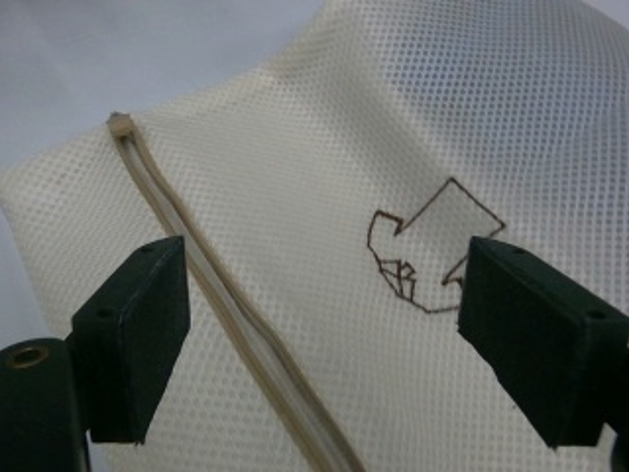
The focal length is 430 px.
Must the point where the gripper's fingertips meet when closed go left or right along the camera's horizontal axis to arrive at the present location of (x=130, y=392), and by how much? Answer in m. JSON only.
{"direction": "left", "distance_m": 0.032}

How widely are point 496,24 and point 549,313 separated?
0.206 m

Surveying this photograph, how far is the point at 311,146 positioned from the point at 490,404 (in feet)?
0.485

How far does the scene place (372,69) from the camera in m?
0.219

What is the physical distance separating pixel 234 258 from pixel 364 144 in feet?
0.299

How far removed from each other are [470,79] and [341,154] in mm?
75

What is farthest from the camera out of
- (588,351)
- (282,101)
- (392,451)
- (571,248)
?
(282,101)

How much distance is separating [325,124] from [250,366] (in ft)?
0.435

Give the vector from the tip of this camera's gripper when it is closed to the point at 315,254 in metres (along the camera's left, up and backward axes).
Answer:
(0.002, -0.002, -0.090)

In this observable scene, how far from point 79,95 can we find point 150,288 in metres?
0.198

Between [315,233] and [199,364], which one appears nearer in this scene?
[199,364]

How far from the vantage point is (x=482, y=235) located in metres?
0.208

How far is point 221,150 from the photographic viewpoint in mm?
221

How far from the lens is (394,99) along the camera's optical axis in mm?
217

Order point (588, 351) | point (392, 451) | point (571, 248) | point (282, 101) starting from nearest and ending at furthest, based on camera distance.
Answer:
point (588, 351) → point (392, 451) → point (571, 248) → point (282, 101)

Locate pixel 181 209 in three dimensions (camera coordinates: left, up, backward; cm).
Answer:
(6.4, 1.3, -20.1)

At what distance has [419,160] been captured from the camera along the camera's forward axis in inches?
8.44

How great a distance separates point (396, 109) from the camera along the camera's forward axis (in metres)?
0.216

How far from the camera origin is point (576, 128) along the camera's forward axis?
21.0cm

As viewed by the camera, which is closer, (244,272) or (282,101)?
(244,272)

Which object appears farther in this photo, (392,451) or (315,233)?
(315,233)

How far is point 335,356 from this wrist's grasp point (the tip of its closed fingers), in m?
0.084

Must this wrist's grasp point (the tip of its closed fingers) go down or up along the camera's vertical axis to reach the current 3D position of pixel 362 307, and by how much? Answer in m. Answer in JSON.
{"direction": "down", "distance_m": 0.026}

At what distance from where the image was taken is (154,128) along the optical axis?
22.1 cm

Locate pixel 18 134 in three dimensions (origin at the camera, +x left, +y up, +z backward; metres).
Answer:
(0.153, 0.053, -0.211)

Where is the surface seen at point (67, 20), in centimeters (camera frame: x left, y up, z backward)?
(14.9, 13.0, -24.7)

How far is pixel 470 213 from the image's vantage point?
0.687 ft
